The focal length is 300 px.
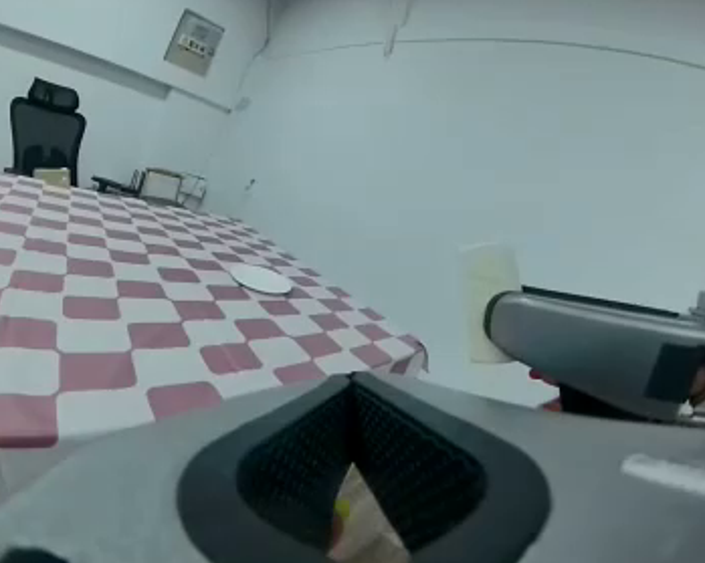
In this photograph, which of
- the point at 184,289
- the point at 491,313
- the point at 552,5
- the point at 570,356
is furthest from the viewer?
the point at 552,5

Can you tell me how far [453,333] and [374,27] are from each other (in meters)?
2.138

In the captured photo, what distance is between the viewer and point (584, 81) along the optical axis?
1.060m

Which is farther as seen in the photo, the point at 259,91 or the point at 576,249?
the point at 259,91

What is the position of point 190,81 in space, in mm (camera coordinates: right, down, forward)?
(-1559, -1876, 2304)

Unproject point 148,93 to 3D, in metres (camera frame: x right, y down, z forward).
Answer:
(-1.903, -1.683, 2.146)

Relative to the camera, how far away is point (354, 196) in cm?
185.9

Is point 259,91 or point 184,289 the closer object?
point 184,289

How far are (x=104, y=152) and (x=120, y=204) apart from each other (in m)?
2.169

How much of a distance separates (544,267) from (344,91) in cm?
172.5

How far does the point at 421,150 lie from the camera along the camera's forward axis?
1.591 m

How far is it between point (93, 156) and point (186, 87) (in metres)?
1.092

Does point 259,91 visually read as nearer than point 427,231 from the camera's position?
No

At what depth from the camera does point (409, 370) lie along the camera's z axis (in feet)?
2.282

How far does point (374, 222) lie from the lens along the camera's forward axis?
1.777m

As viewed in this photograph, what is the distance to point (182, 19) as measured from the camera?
1.927 m

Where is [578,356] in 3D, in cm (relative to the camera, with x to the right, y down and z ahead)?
(8.1, 2.9, 9.8)

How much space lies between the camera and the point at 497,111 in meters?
1.326

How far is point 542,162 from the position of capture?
1227mm

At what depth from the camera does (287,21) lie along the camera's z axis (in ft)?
7.700

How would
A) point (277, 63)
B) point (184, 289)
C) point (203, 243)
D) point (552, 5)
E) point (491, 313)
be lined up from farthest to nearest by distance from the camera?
point (277, 63) > point (552, 5) > point (203, 243) > point (184, 289) > point (491, 313)

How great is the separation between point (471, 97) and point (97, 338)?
1797mm

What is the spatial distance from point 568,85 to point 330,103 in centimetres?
155.5
